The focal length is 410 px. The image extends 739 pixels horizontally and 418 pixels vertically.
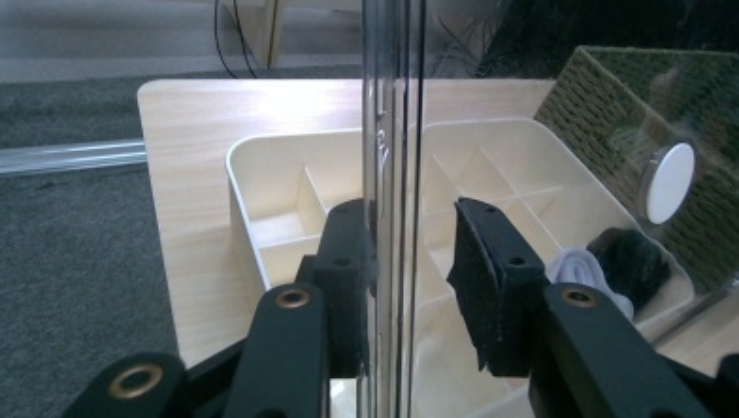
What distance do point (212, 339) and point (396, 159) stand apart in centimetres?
22.1

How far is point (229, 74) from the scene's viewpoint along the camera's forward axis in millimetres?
1496

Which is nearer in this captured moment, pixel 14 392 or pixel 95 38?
pixel 14 392

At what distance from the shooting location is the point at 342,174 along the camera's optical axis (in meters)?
0.323

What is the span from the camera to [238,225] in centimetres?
24.6

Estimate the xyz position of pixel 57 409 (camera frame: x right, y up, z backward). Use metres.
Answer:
(-0.554, -0.357, -0.729)

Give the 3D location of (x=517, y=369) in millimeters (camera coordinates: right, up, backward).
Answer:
(29, -31, -78)

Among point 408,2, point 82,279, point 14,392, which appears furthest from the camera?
point 82,279

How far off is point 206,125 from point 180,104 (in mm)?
35

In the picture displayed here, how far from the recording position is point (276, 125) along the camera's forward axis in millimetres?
397

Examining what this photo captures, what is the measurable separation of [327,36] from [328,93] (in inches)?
58.77

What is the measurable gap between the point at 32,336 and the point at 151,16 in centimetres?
127.5

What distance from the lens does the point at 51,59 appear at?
129.6 cm

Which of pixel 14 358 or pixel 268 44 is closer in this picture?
pixel 14 358

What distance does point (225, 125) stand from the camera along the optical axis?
0.377 metres

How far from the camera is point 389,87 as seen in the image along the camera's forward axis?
0.234 ft

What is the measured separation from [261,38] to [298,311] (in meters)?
1.642

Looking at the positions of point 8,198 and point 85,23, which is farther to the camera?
point 85,23

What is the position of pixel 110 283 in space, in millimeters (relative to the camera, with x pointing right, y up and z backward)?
(-563, -162, -890)

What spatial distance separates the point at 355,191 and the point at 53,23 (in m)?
1.626

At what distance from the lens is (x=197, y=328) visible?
0.252 metres

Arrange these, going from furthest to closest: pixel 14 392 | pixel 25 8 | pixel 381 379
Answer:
pixel 25 8, pixel 14 392, pixel 381 379

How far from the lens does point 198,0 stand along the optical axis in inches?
51.95
